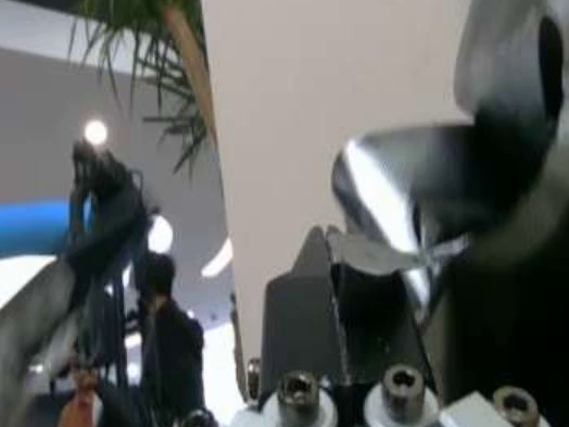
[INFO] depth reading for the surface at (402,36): 19 in
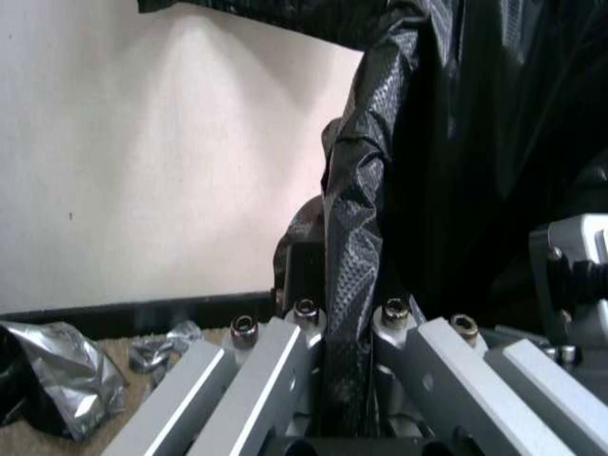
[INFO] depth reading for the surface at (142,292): 18 in
